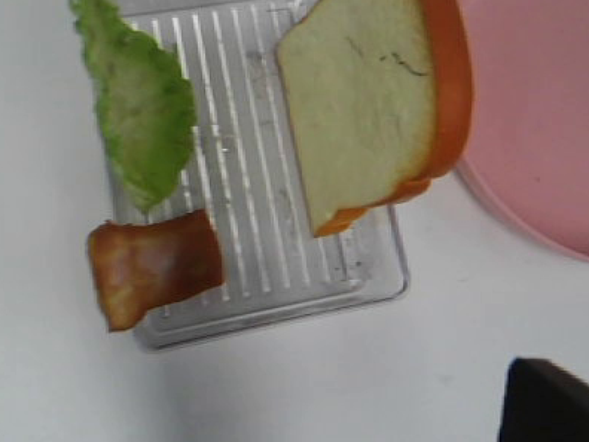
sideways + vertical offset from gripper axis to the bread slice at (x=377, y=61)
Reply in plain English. 6.1 centimeters right and 2.6 centimeters up to line up with the bread slice at (x=377, y=61).
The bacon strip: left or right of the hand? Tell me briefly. Left, no doubt.
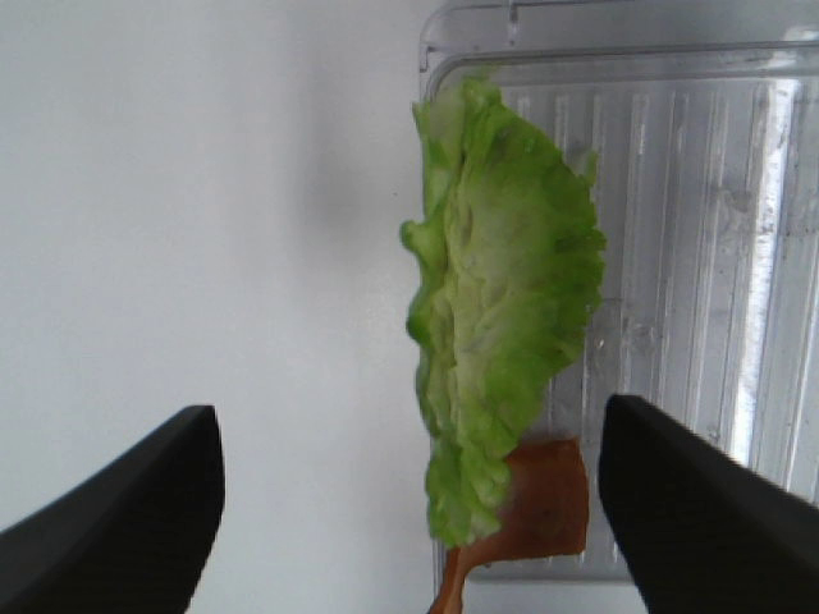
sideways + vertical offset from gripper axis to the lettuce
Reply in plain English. 3.1 centimeters right and 1.6 centimeters up to line up with the lettuce.
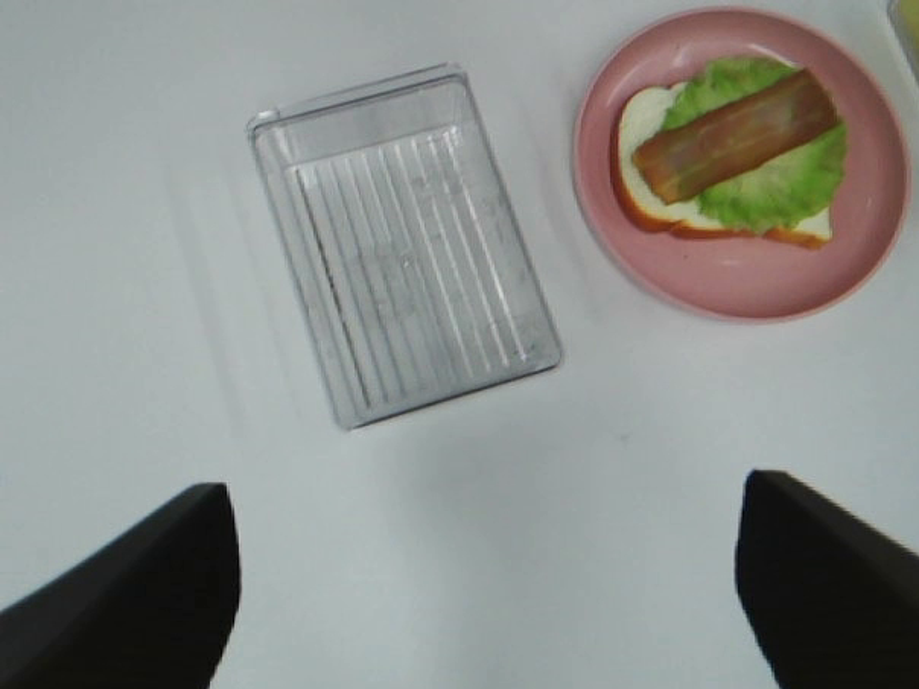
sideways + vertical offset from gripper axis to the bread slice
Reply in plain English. 10.6 centimeters right and 3.3 centimeters up to line up with the bread slice.
